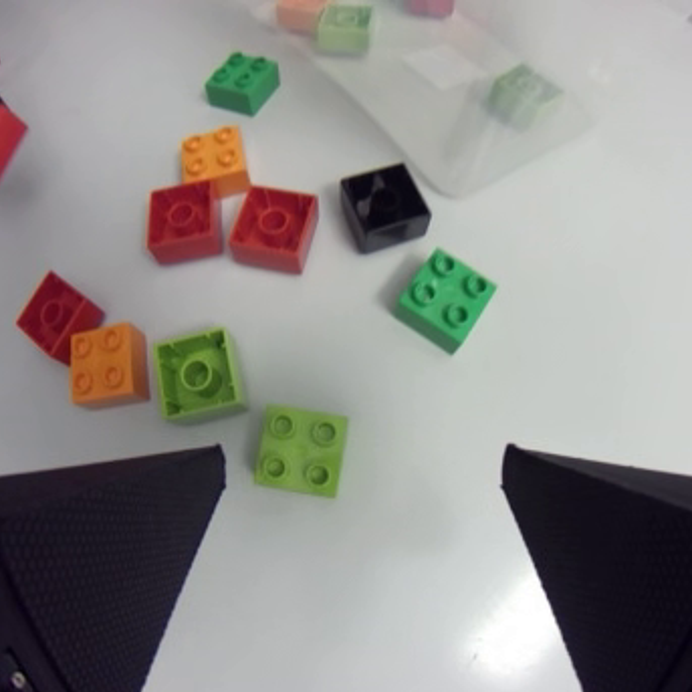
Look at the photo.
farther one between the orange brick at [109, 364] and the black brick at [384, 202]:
The black brick
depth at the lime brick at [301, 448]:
0.166 meters
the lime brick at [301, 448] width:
0.032 meters
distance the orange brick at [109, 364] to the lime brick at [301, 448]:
0.090 meters
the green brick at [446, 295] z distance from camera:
0.188 meters
